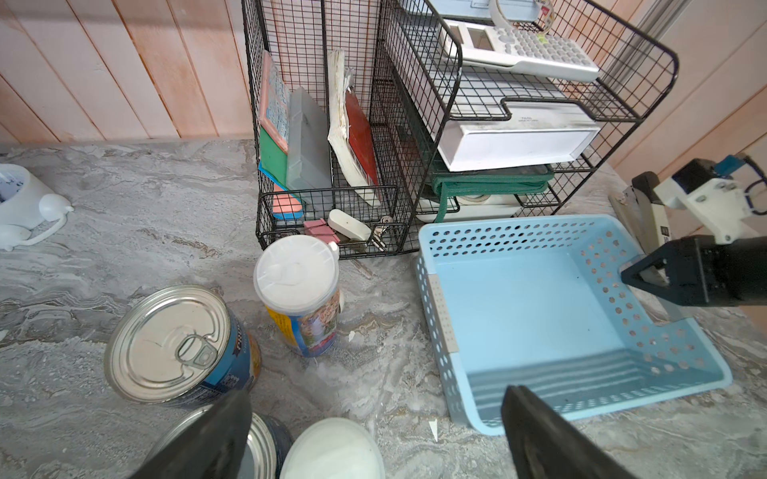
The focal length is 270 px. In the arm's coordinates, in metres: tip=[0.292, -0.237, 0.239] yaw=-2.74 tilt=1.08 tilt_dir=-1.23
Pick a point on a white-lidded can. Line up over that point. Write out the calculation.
White-lidded can: pixel (332, 452)
Spot straight below the gripper: (357, 419)
Error right in the image: about -0.016 m
Error up in the image: about -0.017 m
Image right, in the arm's axes = (cos(yaw), sin(yaw)) = (cos(-2.74), sin(-2.74)) = (-0.920, -0.391)
Image up, in the arm's axes = (-sin(yaw), cos(yaw)) = (0.391, -0.920)
Move = error right * image right + error up * image up = -0.016 * (-0.920, -0.391) + (-0.017) * (0.391, -0.920) = (0.008, 0.022) m
Goal = tip + move = (0.292, -0.237) + (0.008, 0.022) = (0.300, -0.215) m
Length of the move = sqrt(0.008^2 + 0.022^2) = 0.023 m
Lined up before moving (within 0.02 m)? 0.023 >= 0.02, so no
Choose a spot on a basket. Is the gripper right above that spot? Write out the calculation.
Basket: pixel (518, 298)
Spot straight below the gripper: (357, 419)
Error right in the image: about 0.229 m
Error up in the image: about 0.146 m
Image right, in the arm's axes = (cos(yaw), sin(yaw)) = (cos(-2.74), sin(-2.74)) = (-0.920, -0.391)
Image up, in the arm's axes = (-sin(yaw), cos(yaw)) = (0.391, -0.920)
Move = error right * image right + error up * image up = 0.229 * (-0.920, -0.391) + 0.146 * (0.391, -0.920) = (-0.154, -0.224) m
Goal = tip + move = (0.292, -0.237) + (-0.154, -0.224) = (0.138, -0.461) m
Length of the move = sqrt((-0.154)^2 + (-0.224)^2) = 0.272 m
Lined up (within 0.02 m)? 0.272 >= 0.02, so no
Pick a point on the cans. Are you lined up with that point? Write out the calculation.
Cans: pixel (166, 344)
Spot straight below the gripper: (357, 419)
Error right in the image: about -0.151 m
Error up in the image: about 0.047 m
Image right, in the arm's axes = (cos(yaw), sin(yaw)) = (cos(-2.74), sin(-2.74)) = (-0.920, -0.391)
Image up, in the arm's axes = (-sin(yaw), cos(yaw)) = (0.391, -0.920)
Move = error right * image right + error up * image up = -0.151 * (-0.920, -0.391) + 0.047 * (0.391, -0.920) = (0.157, 0.016) m
Goal = tip + move = (0.292, -0.237) + (0.157, 0.016) = (0.449, -0.221) m
Length of the move = sqrt(0.157^2 + 0.016^2) = 0.158 m
Lined up (within 0.02 m)? 0.158 >= 0.02, so no
